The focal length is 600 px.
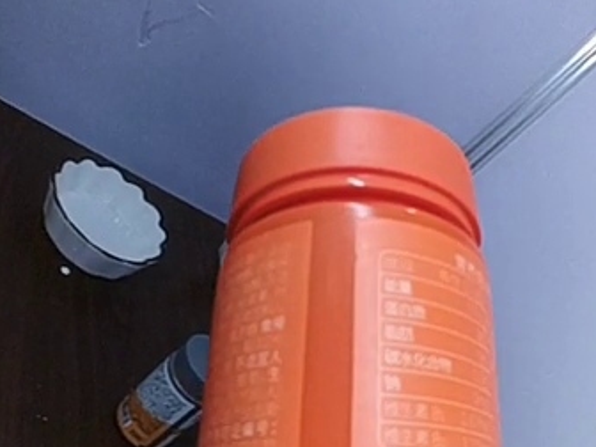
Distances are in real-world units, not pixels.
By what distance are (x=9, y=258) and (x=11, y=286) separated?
0.033 meters

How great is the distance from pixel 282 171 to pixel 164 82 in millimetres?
683

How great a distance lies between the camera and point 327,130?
0.345 feet

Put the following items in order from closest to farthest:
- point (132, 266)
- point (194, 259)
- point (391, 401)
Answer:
point (391, 401)
point (132, 266)
point (194, 259)

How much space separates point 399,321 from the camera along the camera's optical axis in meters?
0.084

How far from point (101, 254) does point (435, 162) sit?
489mm

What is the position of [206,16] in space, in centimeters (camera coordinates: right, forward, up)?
(-11.3, 70.1, 25.1)

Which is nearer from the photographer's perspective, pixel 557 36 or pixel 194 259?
pixel 194 259

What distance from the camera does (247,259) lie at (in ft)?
0.323

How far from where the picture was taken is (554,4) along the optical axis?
2.605 feet

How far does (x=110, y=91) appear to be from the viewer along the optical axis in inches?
28.74

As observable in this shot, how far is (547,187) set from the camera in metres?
0.834

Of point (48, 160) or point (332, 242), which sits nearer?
point (332, 242)

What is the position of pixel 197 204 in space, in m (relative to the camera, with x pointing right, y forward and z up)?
(-0.148, 0.883, 0.028)

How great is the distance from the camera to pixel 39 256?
53.2 cm

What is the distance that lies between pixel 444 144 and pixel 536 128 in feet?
2.848

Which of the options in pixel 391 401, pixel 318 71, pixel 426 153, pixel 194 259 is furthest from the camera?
pixel 318 71

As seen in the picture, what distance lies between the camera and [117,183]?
2.083 feet

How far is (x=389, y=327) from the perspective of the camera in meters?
0.083

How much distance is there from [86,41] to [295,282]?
68.2 centimetres

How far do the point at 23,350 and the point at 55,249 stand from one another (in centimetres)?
13.3

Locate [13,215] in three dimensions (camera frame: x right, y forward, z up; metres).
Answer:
(-0.274, 0.537, 0.008)

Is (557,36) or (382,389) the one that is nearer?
(382,389)
